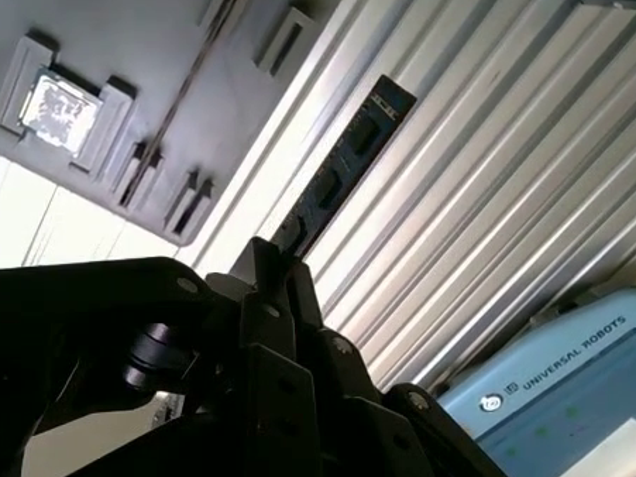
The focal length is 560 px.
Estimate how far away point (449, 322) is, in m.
0.412
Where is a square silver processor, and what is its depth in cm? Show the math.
Pixel: (59, 110)
Edge pixels: (28, 95), (90, 129)
Size in the image = sqrt((90 - 28)**2 + (129 - 95)**2) = 71 px
Real size ~ 3.7 cm
Depth = focal length * real size / size in the image = 560 * 3.7 / 71 = 29.2 cm
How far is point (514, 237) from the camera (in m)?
0.377
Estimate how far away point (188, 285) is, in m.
0.110
